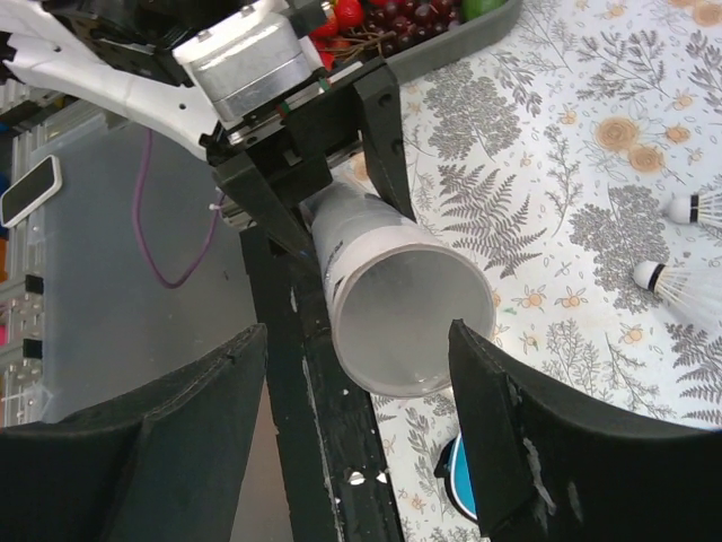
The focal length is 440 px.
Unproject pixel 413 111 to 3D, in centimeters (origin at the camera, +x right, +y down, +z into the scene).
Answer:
(6.6, -20.8, 56.0)

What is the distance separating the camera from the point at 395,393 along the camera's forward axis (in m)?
0.182

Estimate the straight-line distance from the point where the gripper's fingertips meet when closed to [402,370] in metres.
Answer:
0.045

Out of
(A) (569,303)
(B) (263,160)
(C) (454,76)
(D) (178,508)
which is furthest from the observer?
(C) (454,76)

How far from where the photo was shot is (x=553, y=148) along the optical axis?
48.7cm

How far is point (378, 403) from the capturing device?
480mm

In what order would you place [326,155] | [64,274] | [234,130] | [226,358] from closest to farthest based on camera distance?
[226,358] < [234,130] < [326,155] < [64,274]

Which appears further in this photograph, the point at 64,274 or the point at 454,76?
the point at 64,274

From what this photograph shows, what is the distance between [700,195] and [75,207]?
34.16 inches

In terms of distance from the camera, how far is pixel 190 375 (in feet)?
0.320

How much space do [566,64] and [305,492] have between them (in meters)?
0.567

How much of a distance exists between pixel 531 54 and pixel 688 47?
0.515 ft

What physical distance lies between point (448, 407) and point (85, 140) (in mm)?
764

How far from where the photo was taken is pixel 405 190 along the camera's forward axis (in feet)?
0.891

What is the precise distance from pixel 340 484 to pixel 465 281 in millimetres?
380

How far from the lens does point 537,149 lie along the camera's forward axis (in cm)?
49.3

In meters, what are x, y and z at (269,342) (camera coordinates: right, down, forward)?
(-0.114, 0.082, 0.546)

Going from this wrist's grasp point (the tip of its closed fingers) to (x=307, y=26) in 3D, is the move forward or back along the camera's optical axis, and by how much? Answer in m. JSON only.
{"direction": "forward", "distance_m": 0.024}

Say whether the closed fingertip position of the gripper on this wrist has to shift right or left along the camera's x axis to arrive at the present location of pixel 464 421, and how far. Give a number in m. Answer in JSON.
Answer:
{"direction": "right", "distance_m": 0.031}

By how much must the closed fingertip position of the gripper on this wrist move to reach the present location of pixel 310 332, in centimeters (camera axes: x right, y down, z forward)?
(-5.9, 4.8, 38.2)

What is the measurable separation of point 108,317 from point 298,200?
0.501 meters

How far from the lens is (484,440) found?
10.7cm

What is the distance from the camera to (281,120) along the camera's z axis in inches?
9.05

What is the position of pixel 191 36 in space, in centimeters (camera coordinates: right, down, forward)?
(-10.7, -15.1, 27.6)

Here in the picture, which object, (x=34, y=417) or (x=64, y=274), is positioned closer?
(x=34, y=417)

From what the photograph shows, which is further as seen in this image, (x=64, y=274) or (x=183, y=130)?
(x=64, y=274)

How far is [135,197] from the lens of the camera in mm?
695
